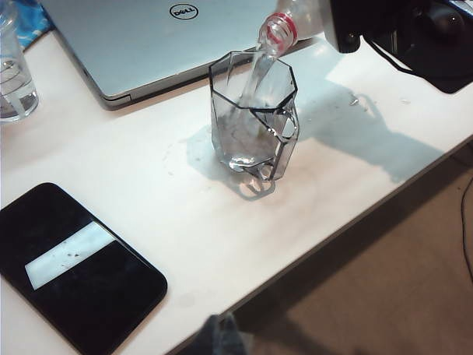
- up-down alignment to the bottle at (294, 21), tool frame: Up 5.6 cm.
- the black phone horizontal side vs hand: Left.
- the bottle at (294, 21) lateral displacement relative to the gripper: Right 4.1 cm.
- fingers to the bottle at (294, 21) forward along the gripper's pointing direction: 28.5 cm.
